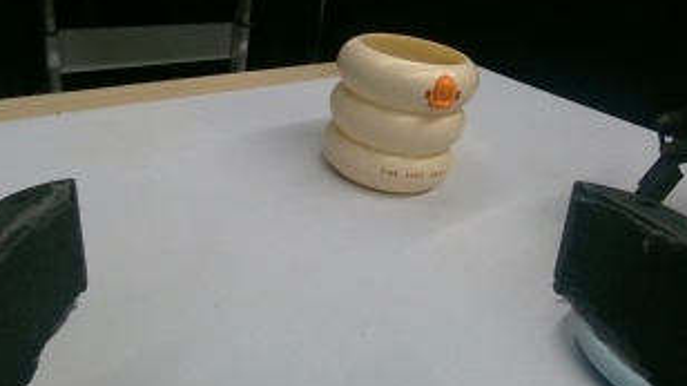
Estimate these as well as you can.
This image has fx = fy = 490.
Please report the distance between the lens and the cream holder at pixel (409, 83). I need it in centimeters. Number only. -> 31.9
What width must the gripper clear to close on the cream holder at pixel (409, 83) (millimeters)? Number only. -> 98
